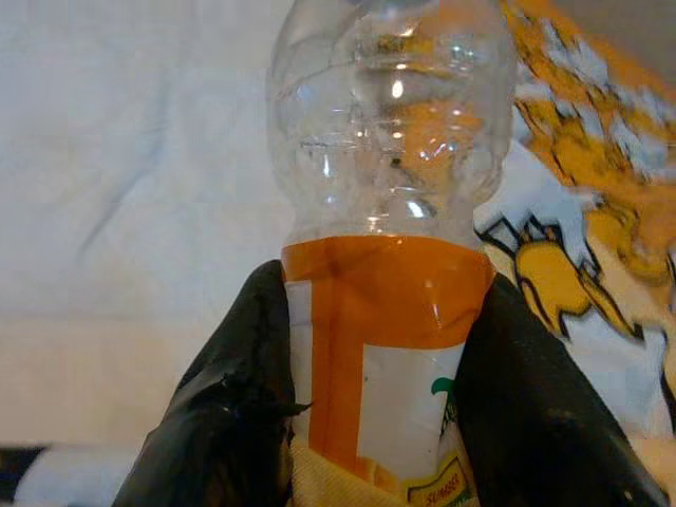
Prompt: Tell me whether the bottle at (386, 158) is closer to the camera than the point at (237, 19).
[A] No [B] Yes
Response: [B] Yes

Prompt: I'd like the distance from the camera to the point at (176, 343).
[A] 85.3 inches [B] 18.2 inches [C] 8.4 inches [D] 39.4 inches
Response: [C] 8.4 inches

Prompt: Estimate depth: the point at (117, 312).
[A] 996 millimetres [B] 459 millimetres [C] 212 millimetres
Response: [C] 212 millimetres

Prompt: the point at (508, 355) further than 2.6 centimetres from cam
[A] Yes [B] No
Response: [A] Yes

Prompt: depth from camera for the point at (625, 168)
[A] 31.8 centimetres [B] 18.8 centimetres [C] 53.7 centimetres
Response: [C] 53.7 centimetres

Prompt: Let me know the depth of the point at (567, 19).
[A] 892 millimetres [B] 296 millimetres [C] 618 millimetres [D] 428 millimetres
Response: [A] 892 millimetres

